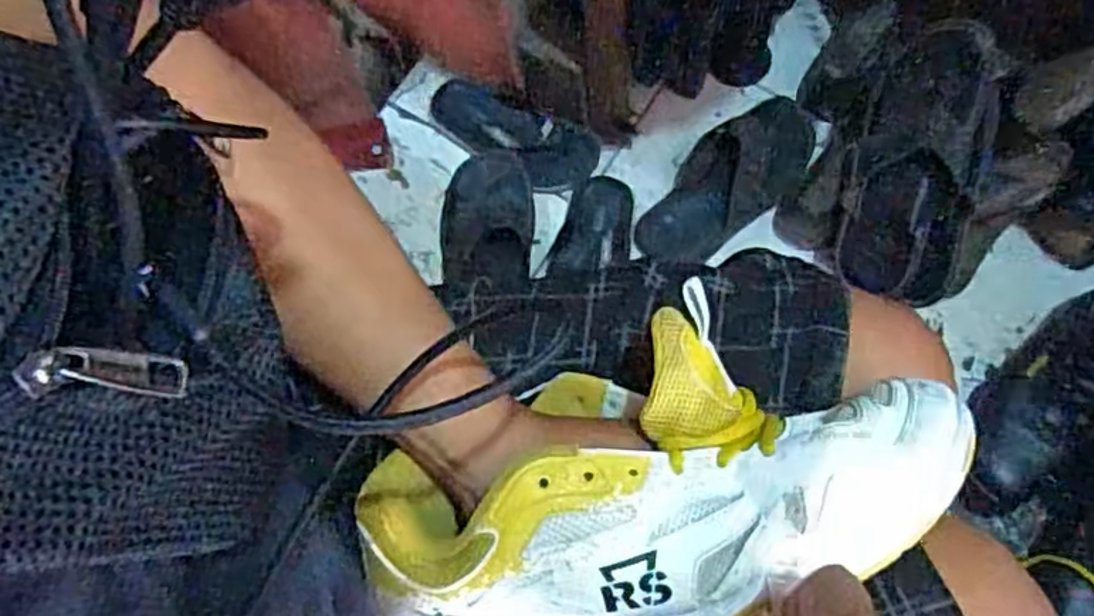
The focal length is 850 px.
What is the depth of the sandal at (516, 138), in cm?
98.3
